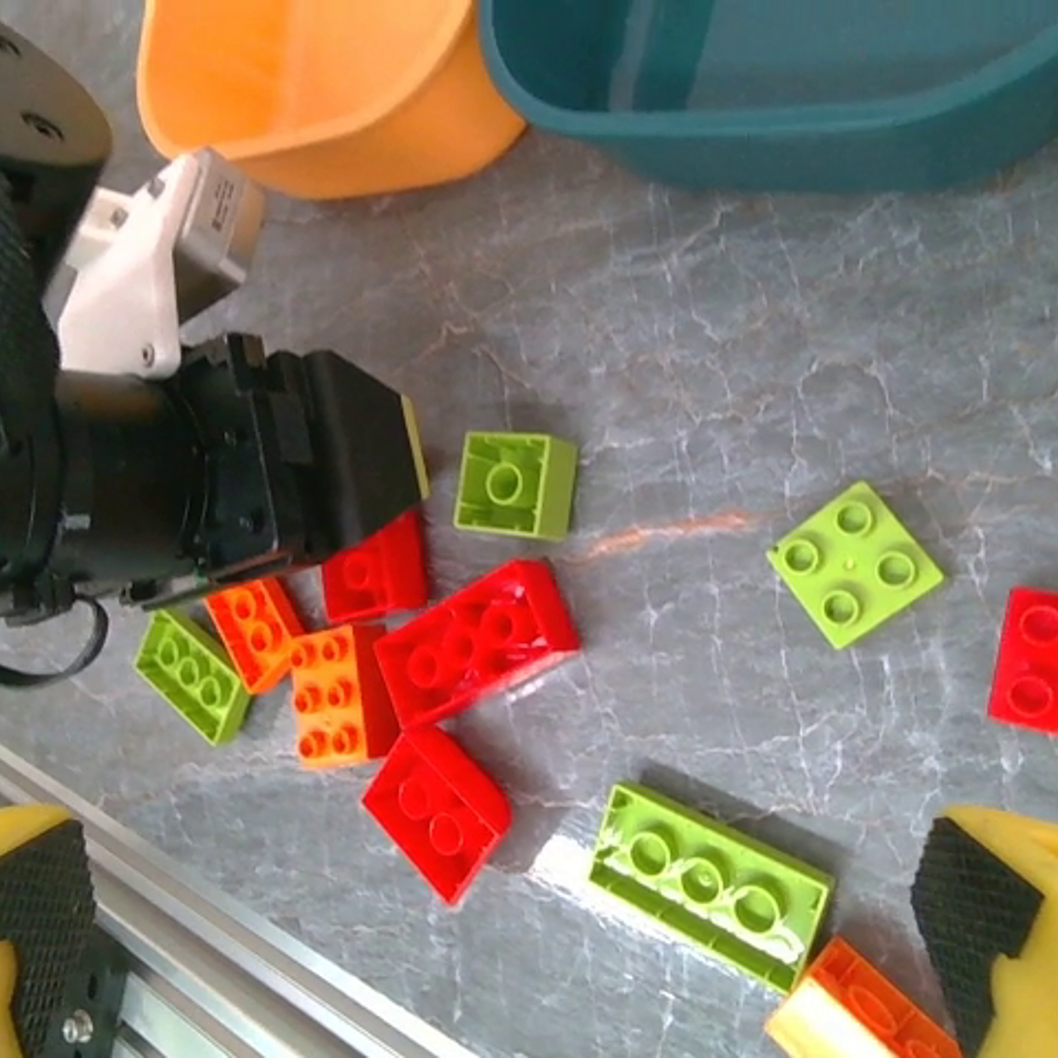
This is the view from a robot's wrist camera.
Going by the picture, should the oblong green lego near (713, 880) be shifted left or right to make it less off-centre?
Left.
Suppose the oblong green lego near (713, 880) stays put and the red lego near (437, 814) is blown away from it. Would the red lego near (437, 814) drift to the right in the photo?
No.
